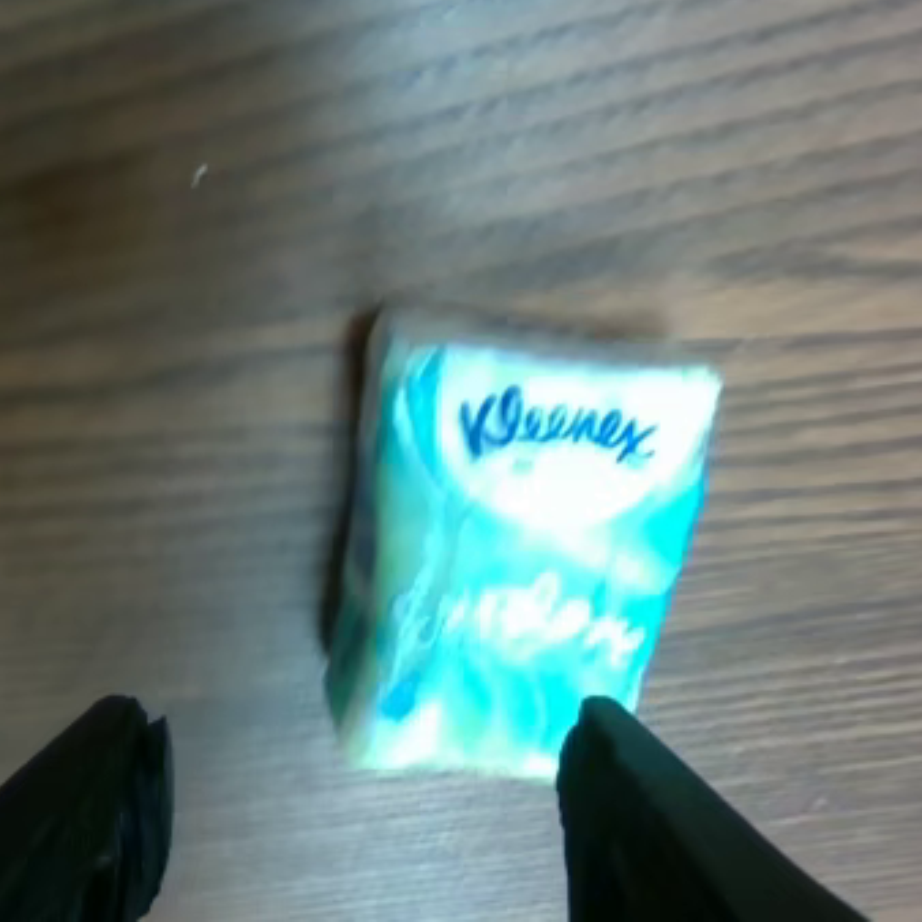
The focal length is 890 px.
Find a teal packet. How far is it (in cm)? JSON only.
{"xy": [530, 429], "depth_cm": 12.5}
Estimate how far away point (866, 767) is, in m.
0.192
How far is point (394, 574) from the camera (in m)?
0.134
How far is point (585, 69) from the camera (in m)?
0.136
